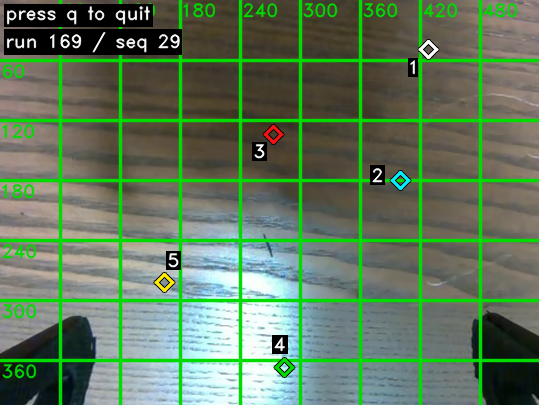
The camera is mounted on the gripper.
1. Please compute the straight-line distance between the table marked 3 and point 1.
7 centimeters
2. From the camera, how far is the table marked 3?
15 centimeters
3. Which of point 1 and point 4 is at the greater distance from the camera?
Point 4
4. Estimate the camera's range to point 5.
16 centimeters
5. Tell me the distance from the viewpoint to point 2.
15 centimeters
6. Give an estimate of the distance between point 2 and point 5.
11 centimeters
